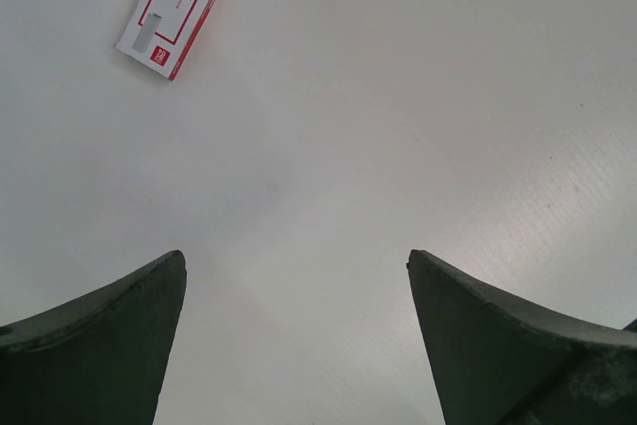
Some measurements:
**Question:** Can you confirm the jaws are lined up with the box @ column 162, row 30 to within 4.9 cm?
[A] No
[B] Yes
**Answer:** A

**Question:** How far in front of the tool tip does the box sit along the tool axis, ignoring sideways offset?
[A] 7.5 cm
[B] 16.4 cm
[C] 3.4 cm
**Answer:** B

